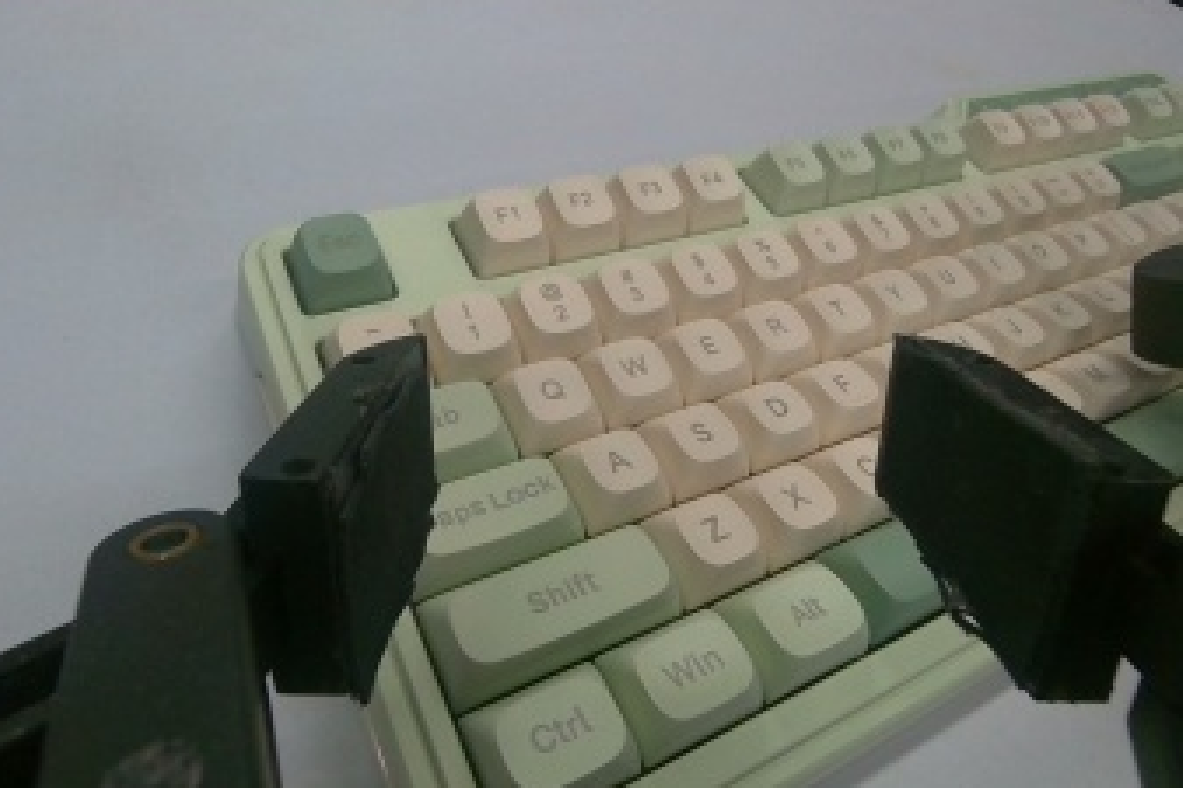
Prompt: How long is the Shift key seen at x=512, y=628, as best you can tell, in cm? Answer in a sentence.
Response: The span of the Shift key seen at x=512, y=628 along its longest direction is 3.9 cm.

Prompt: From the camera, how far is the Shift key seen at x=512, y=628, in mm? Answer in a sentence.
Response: The Shift key seen at x=512, y=628 sits 116 mm from the camera.

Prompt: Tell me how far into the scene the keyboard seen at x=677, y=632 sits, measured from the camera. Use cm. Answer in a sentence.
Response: From where the picture was taken, the keyboard seen at x=677, y=632 is about 12.1 cm away.

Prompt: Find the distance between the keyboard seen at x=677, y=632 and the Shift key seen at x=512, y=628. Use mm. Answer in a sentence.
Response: Measured in 3D, the distance from the keyboard seen at x=677, y=632 to the Shift key seen at x=512, y=628 is 26 mm.

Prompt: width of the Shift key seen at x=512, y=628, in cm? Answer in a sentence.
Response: The Shift key seen at x=512, y=628 is roughly 1.7 cm across.

